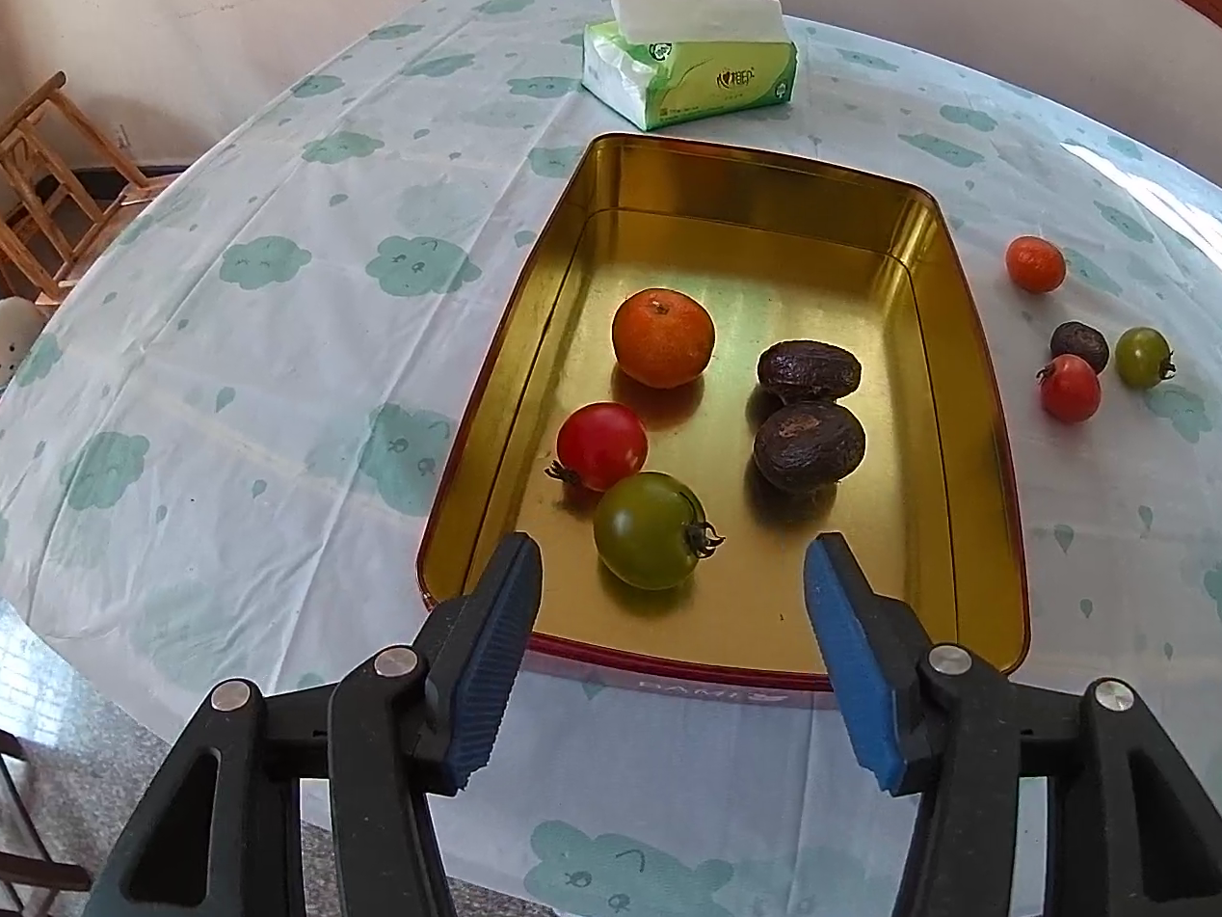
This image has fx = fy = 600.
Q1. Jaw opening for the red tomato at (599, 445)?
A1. 1.2 inches

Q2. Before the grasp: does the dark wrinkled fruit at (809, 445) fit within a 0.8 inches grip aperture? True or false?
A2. False

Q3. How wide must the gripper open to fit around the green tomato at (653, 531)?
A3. 1.4 inches

